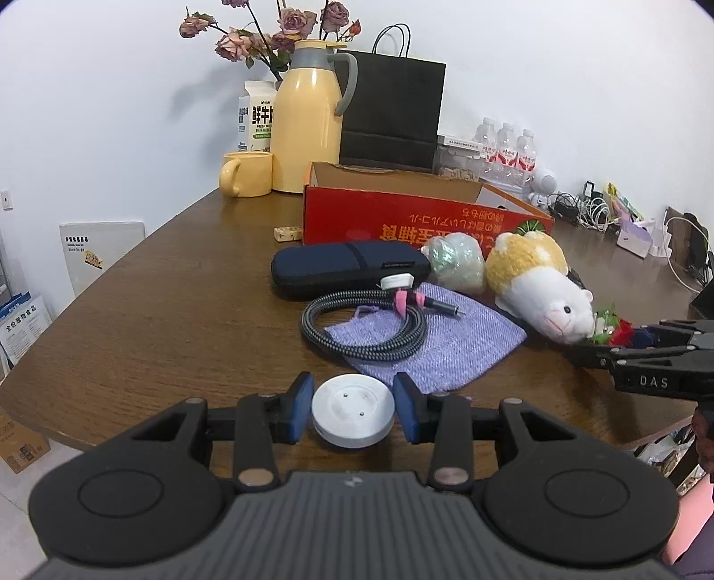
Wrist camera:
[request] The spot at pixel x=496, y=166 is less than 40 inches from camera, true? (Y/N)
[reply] Y
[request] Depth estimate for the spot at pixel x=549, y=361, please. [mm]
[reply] 234
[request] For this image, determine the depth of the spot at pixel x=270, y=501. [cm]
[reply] 5.2
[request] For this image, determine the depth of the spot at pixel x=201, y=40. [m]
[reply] 0.628
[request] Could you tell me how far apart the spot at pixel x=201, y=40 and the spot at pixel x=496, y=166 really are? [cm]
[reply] 87.8
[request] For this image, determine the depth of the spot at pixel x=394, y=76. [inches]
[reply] 24.8
